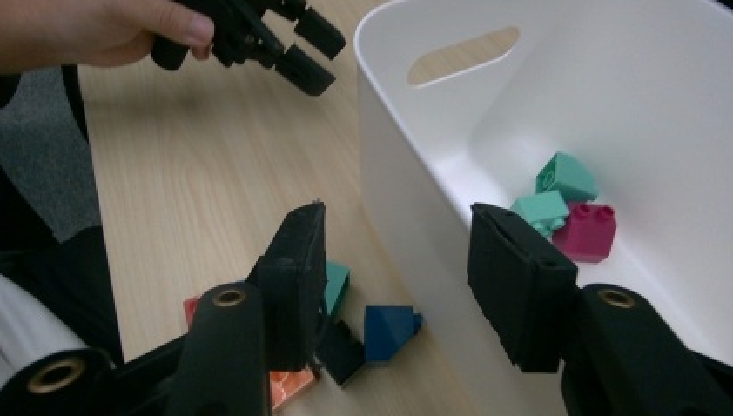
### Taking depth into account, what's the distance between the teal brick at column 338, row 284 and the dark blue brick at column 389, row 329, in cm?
Roughly 4.1 cm.

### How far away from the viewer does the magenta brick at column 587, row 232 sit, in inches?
About 10.0 in.

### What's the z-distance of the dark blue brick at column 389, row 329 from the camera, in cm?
About 22.0 cm from the camera.

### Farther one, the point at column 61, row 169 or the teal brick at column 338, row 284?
The farther one is the point at column 61, row 169.

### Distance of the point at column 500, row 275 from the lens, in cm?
8.1 cm.

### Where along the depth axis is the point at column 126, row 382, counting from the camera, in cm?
5.9 cm.

